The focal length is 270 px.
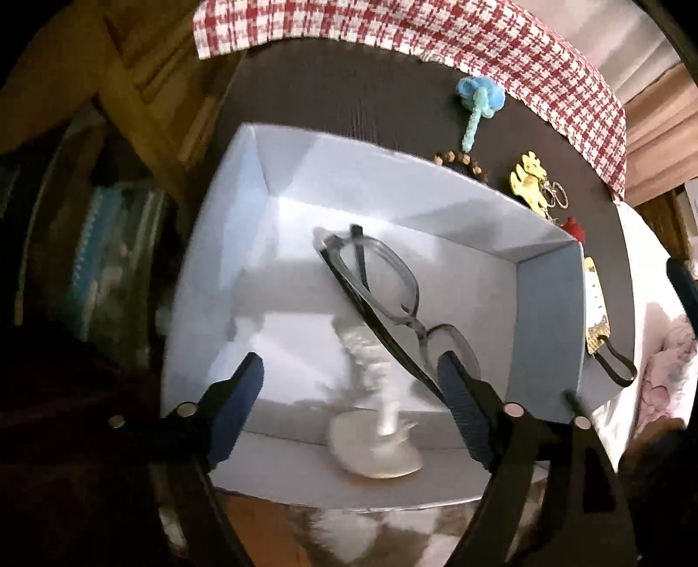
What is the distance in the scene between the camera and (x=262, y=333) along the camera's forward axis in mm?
159

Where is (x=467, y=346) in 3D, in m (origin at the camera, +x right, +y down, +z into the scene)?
(0.089, 0.045, 0.180)

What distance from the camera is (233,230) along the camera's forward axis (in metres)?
0.127

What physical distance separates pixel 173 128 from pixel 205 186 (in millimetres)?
242

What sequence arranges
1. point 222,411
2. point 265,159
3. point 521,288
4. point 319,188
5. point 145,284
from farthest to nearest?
point 145,284 → point 521,288 → point 319,188 → point 265,159 → point 222,411

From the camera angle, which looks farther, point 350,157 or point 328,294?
point 328,294

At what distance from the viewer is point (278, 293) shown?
0.165m

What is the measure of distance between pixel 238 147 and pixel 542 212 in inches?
10.58

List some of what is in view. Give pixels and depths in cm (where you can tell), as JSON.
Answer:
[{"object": "glasses", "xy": [384, 297]}, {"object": "pale ornament", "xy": [375, 419]}, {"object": "white box", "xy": [218, 271], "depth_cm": 12.1}]

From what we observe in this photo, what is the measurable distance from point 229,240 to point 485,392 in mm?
130

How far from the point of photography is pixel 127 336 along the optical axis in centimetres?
24.8

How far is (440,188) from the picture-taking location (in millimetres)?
132

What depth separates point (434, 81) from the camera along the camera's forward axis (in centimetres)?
22.6

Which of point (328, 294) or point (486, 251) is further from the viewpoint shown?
point (486, 251)

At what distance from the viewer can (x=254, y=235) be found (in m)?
0.162

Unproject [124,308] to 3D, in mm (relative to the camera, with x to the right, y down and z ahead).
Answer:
(-274, 29, 247)

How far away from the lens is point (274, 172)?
0.136m

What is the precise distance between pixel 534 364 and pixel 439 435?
0.301 ft
